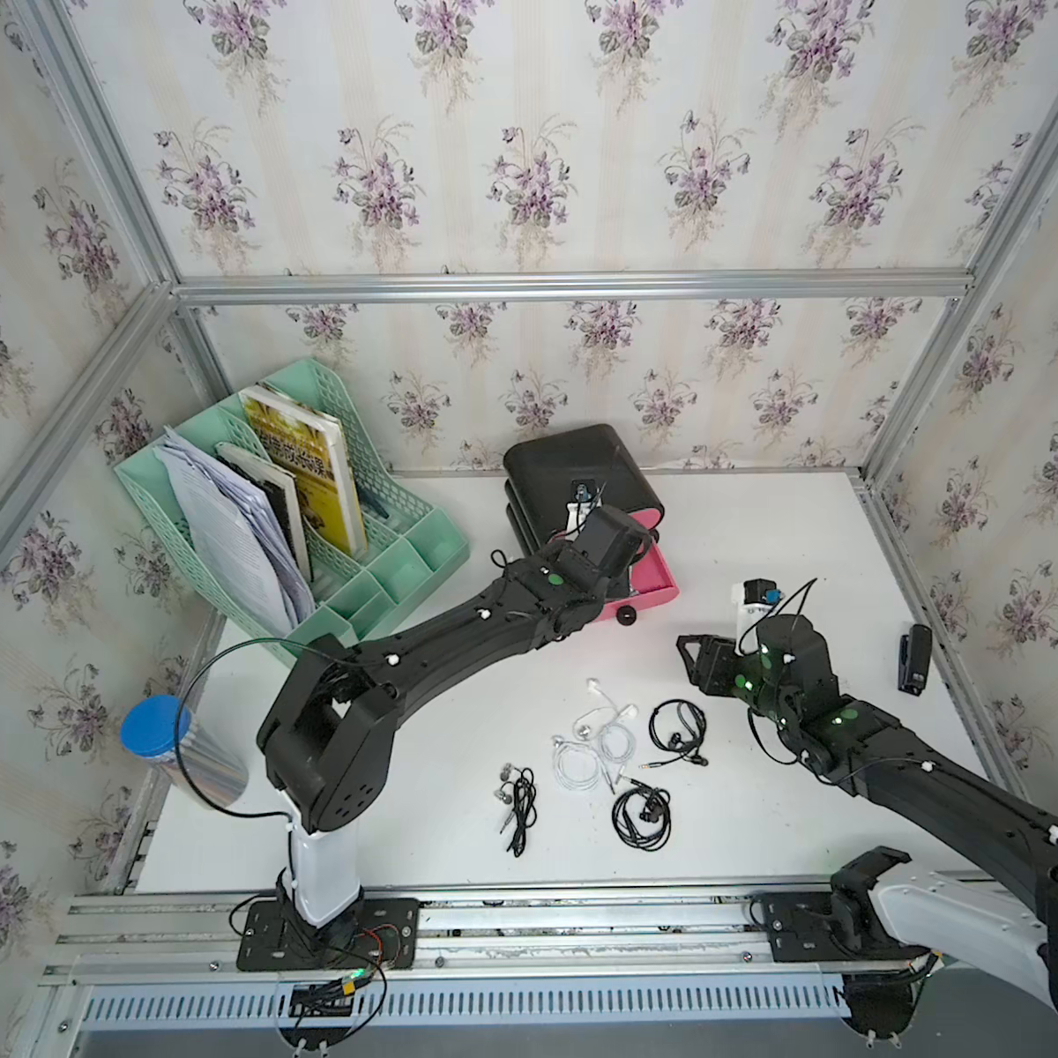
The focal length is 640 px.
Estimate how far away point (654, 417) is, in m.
1.190
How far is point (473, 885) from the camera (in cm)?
79.9
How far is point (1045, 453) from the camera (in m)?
0.862
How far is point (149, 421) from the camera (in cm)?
94.5
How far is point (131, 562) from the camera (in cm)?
90.5
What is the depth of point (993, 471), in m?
0.977
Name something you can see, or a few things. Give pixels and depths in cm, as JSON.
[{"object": "white paper stack", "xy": [234, 521], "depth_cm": 77.6}, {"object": "black white notebook", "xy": [284, 488], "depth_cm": 92.4}, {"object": "yellow book", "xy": [311, 444], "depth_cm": 92.8}, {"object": "green desk organizer", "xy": [270, 492], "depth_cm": 92.9}, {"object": "black stapler", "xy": [914, 647], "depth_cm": 95.6}]
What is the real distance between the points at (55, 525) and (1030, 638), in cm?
127.8
